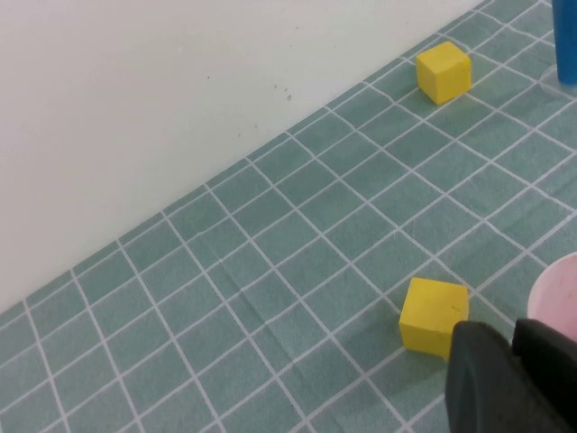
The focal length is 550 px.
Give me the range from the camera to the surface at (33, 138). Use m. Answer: 0.42
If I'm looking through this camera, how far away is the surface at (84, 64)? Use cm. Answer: 41
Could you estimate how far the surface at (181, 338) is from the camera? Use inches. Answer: 17
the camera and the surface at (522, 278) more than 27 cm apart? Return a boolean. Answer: true
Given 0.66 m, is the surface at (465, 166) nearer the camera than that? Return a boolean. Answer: true
